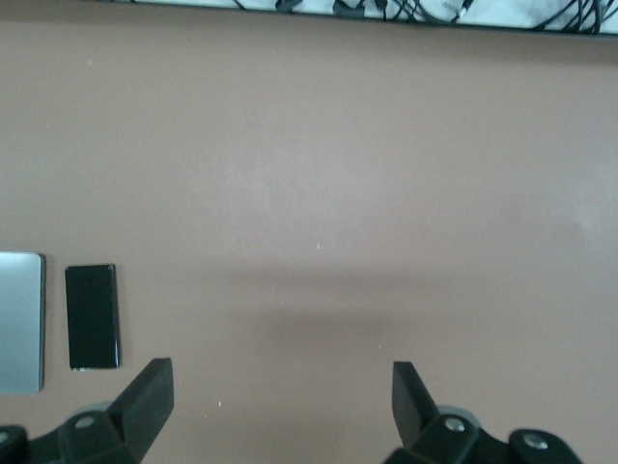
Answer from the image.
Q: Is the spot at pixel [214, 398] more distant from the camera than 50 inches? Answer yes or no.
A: no
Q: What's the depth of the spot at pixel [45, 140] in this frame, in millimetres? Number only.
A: 556
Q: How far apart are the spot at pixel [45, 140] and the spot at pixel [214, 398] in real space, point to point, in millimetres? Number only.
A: 466
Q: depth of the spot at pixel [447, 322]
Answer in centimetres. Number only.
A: 57.1
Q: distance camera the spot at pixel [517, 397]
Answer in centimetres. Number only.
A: 57.5
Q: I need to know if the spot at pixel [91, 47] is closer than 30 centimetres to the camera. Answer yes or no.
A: no
